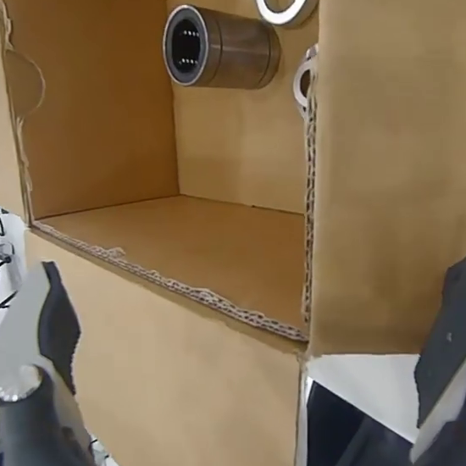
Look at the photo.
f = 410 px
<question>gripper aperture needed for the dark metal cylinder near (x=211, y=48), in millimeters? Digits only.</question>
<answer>46</answer>
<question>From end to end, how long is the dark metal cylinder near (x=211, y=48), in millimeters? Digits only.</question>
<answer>83</answer>
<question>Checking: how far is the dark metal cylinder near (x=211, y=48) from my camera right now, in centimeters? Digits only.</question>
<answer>25.2</answer>
